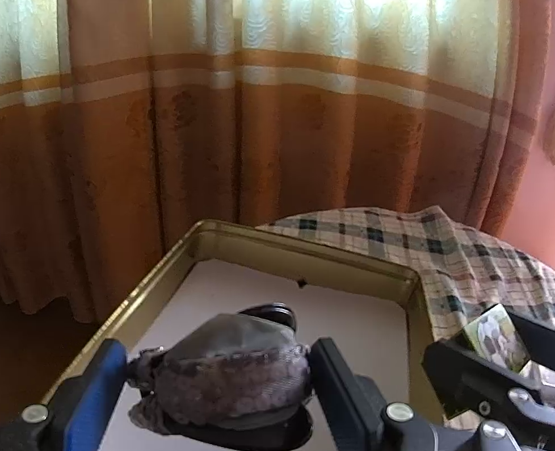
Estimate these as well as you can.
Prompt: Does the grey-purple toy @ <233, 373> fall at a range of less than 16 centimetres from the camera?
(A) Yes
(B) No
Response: A

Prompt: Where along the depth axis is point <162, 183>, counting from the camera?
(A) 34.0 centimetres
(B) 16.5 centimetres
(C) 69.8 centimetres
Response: C

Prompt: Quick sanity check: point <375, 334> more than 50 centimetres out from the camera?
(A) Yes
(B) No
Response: B

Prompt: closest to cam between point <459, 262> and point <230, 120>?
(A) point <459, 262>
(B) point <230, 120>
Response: A

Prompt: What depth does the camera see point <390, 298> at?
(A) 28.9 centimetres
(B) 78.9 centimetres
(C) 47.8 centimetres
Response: A

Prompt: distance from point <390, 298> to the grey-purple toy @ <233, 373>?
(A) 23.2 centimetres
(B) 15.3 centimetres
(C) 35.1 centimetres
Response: A

